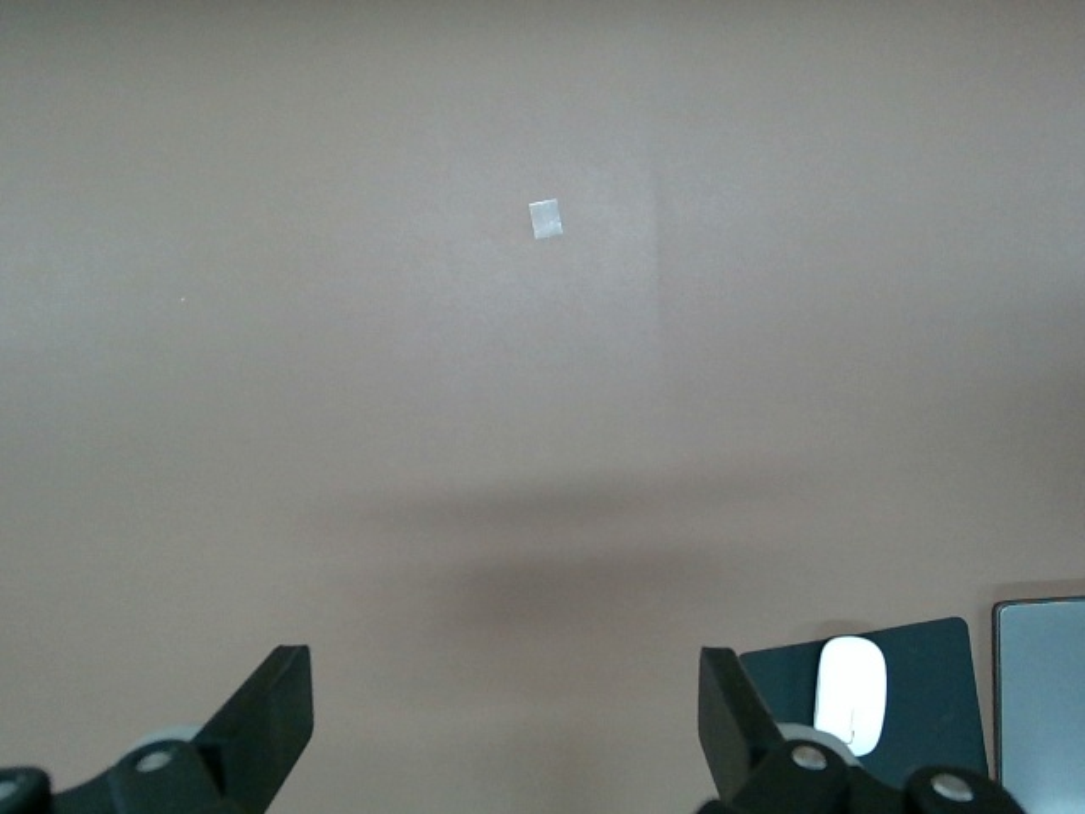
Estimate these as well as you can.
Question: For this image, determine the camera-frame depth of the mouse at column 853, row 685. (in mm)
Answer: Close to 559 mm.

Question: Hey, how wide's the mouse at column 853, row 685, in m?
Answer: My estimate is 0.058 m.

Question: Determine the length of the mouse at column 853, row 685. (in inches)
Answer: close to 3.6 in

